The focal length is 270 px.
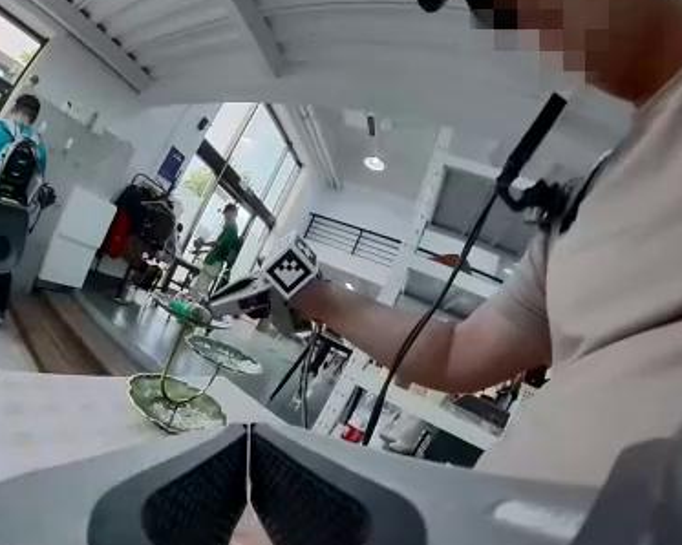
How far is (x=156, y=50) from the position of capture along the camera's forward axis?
198.0cm

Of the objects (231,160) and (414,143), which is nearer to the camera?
(231,160)

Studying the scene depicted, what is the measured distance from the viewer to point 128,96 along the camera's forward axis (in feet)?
7.486

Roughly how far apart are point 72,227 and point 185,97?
177.5 cm

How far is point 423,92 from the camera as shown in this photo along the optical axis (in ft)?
5.770

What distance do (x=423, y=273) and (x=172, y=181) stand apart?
12.117ft

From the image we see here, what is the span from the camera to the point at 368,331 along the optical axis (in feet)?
1.442

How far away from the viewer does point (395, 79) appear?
179.9 cm

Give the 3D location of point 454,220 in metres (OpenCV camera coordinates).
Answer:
(0.588, -0.266, 1.462)

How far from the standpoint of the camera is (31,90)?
1.155 meters

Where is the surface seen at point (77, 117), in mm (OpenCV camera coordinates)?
(-2252, -1519, 1610)

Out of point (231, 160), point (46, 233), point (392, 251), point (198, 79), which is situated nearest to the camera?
point (46, 233)

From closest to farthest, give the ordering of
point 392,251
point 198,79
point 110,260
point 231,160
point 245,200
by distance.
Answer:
point 198,79 → point 110,260 → point 231,160 → point 245,200 → point 392,251

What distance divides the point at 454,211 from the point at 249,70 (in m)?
2.089

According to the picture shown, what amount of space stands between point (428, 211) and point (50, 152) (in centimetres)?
291.6

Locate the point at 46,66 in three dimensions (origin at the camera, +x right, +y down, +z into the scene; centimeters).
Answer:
(-253.3, -210.0, 131.4)

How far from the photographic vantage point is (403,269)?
94.7cm

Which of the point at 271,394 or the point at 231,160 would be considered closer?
the point at 271,394

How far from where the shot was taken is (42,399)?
10.72 inches

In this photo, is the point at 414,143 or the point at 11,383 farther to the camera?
the point at 414,143

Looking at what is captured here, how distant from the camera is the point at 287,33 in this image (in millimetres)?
1719

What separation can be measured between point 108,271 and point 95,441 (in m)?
3.488

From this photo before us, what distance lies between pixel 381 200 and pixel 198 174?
14.803 ft
